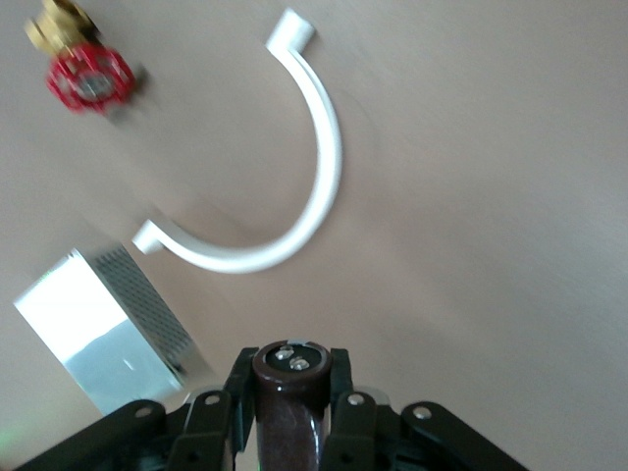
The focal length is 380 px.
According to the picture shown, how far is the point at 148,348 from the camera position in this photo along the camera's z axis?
0.29m

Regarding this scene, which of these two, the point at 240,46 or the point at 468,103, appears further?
the point at 240,46

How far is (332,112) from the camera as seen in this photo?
9.47 inches

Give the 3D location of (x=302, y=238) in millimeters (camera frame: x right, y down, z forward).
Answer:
(-10, -1, 253)

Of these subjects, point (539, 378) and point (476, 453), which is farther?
point (539, 378)

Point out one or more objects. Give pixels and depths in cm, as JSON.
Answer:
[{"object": "red-handled brass valve", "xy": [83, 69], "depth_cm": 23.7}, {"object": "brown cylindrical capacitor", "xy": [291, 388], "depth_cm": 13.0}]

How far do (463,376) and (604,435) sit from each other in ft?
0.34

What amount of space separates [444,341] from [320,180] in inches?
5.82

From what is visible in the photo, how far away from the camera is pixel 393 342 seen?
0.932ft

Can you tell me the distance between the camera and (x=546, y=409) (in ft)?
0.89

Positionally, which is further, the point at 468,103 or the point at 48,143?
the point at 48,143

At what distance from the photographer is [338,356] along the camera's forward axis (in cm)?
15.2

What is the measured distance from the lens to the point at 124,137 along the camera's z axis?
0.29m

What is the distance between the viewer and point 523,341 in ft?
0.85

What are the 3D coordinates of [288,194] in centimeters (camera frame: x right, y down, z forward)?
(-2.0, -3.2, 26.9)

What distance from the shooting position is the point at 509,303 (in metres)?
0.26

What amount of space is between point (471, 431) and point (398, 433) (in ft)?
0.07

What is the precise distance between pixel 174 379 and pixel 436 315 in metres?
0.21
